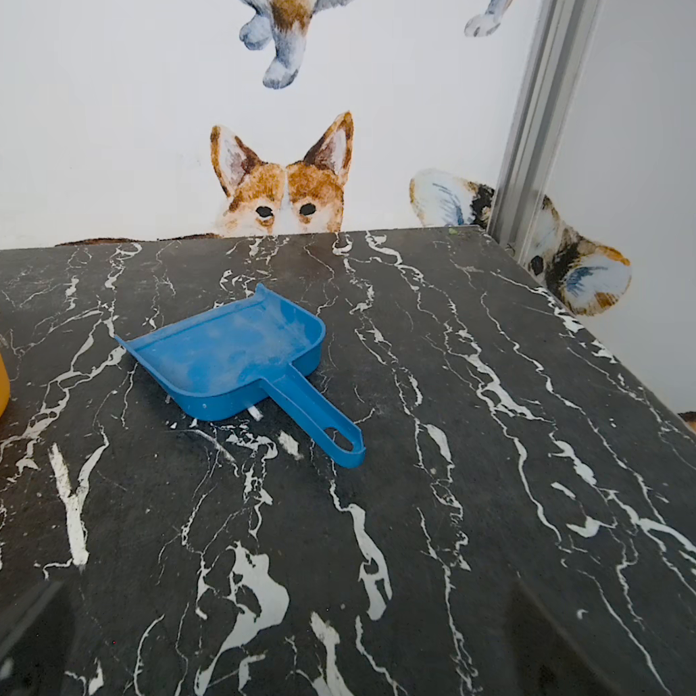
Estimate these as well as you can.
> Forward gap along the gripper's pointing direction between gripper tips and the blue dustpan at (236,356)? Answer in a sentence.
Along where the gripper points, the separation between its tips and the blue dustpan at (236,356) is 8.5 inches.
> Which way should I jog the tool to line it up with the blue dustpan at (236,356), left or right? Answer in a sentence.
The blue dustpan at (236,356) lies to the gripper's left.
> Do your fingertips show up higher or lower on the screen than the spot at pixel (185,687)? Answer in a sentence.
In the shot, the fingertips appear higher than the spot at pixel (185,687).
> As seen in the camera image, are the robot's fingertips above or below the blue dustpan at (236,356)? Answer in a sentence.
In the camera image, the robot's fingertips are below the blue dustpan at (236,356).
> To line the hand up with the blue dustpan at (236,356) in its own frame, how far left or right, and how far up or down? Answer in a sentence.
The alignment correction needed for the blue dustpan at (236,356) in gripper coordinates is 1.5 inches to the left and 2.4 inches down.
